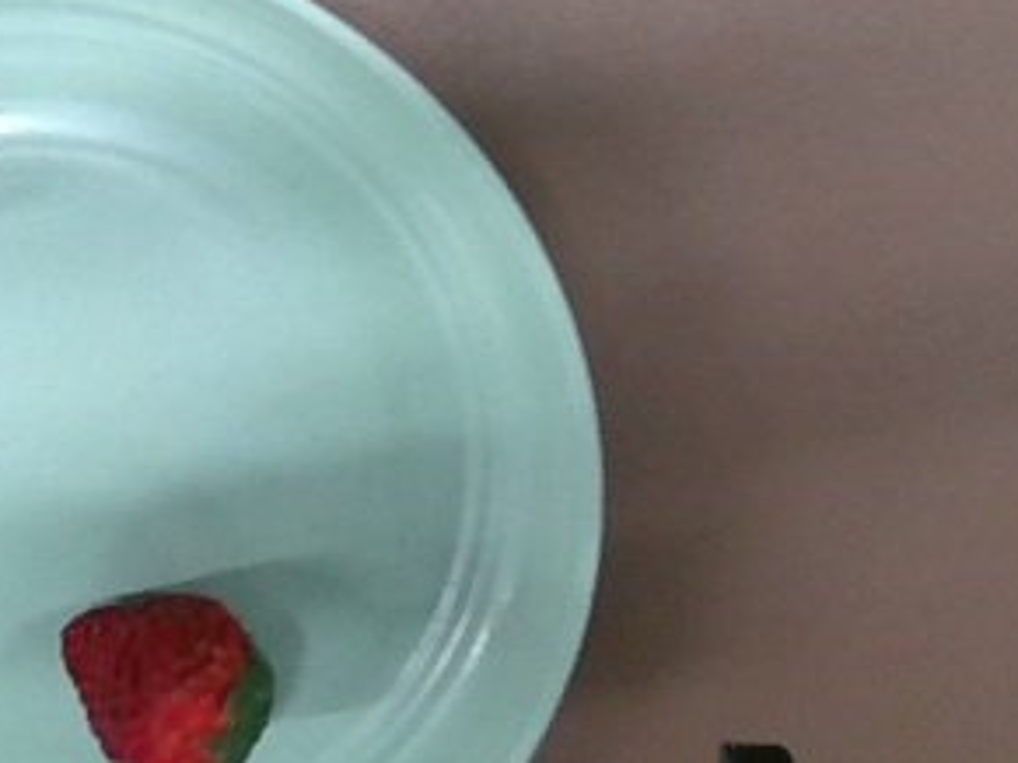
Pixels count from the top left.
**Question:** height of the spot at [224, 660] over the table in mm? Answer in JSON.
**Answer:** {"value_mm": 22}

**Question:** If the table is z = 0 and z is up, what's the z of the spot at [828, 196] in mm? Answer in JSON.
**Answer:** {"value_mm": 0}

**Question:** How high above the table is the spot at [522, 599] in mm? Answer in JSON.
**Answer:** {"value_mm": 17}

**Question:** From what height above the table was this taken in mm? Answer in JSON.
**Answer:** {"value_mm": 243}

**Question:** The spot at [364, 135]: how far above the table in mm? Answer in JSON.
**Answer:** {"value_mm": 18}

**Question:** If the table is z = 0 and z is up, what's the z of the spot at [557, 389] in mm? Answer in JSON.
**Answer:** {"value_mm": 20}

